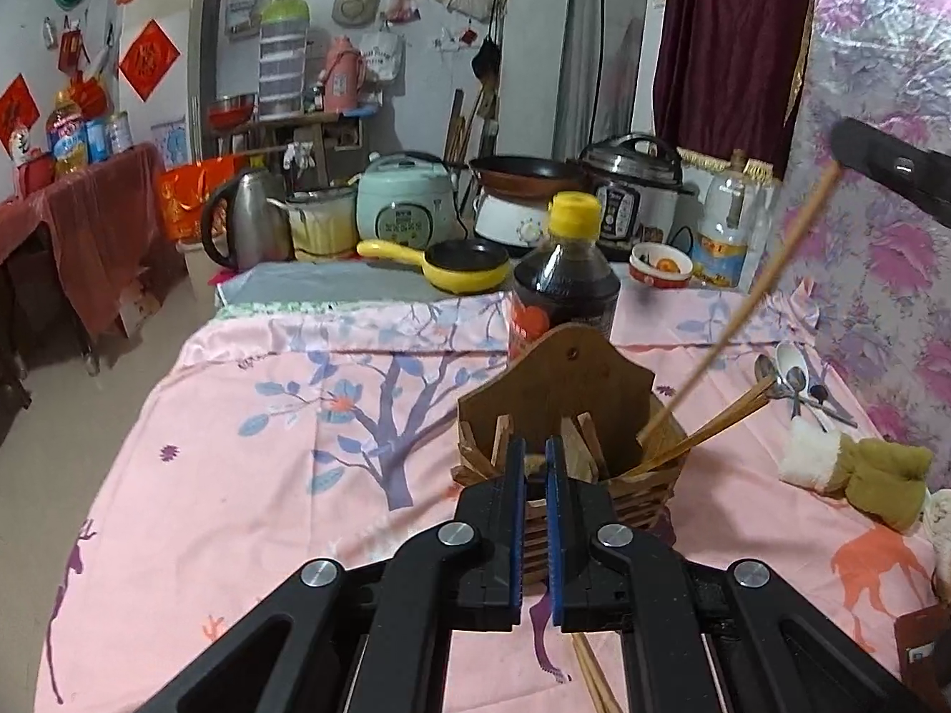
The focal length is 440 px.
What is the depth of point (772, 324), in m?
0.70
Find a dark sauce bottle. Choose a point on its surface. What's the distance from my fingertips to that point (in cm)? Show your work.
Where the fingertips would meet: at (534, 453), depth: about 13.1 cm
Dark sauce bottle: at (563, 282), depth: about 28.5 cm
Forward = object depth - fingertip depth = 28.5 - 13.1 = 15.4 cm
Right of the fingertips: about 1.8 cm
Down from the fingertips: about -7.2 cm
Straight-line distance = sqrt(forward^2 + right^2 + down^2) = sqrt(15.4^2 + 1.8^2 + (-7.2)^2) = 17.1 cm
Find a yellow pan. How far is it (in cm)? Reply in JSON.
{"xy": [460, 266], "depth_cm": 72.4}
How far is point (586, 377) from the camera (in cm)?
29.3
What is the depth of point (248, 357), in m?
0.51
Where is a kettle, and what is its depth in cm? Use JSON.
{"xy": [257, 220], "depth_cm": 77.5}
